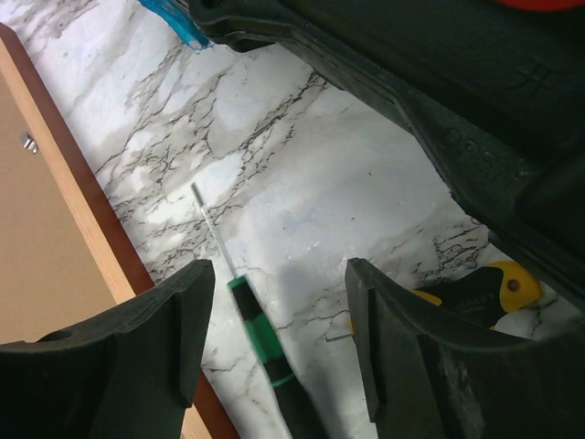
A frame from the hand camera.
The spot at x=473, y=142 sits 62 millimeters from the camera.
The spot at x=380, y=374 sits 99 millimeters from the camera.
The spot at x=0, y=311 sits 258 millimeters from the camera.
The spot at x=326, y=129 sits 191 millimeters from the camera.
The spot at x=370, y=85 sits 75 millimeters from the camera.
